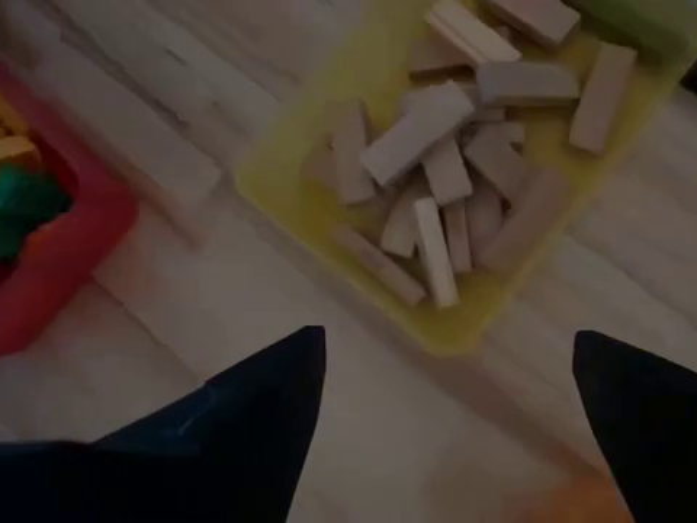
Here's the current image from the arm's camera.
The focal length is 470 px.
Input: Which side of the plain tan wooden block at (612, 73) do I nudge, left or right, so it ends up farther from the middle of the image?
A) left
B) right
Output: A)
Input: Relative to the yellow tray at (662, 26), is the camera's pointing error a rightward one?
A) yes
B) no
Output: B)
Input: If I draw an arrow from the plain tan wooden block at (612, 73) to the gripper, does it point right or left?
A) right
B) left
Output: B)
